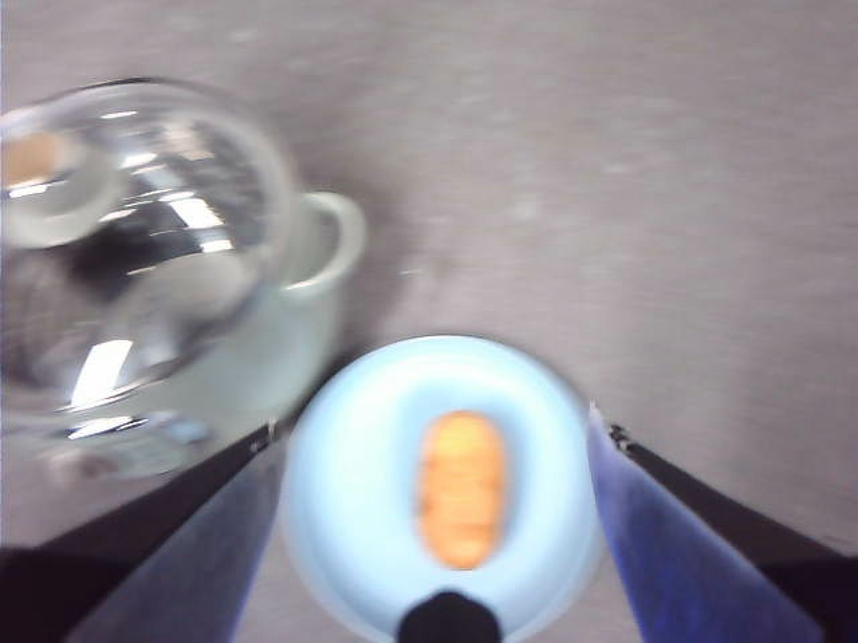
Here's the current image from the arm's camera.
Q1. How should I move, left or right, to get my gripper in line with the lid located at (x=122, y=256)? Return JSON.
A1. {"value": "left"}

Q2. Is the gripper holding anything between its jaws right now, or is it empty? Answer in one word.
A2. Empty

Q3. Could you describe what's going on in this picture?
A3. A gripper with two bluish fingers is reaching over a round light blue dish that has an oblong orange object on it. To the upper left is a pale green pot with a loop handle and a shiny see-through lid. Everything sits on a plain greyish surface, and the picture is a little blurry.

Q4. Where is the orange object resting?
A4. The orange object is on the round light blue dish.

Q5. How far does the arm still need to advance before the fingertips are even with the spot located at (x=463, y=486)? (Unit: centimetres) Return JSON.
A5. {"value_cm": 17.3}

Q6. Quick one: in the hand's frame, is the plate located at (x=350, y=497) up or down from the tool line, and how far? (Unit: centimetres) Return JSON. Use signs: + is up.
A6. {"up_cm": -18.3}

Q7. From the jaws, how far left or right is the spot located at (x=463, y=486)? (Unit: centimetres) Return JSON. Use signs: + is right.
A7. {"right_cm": 1.4}

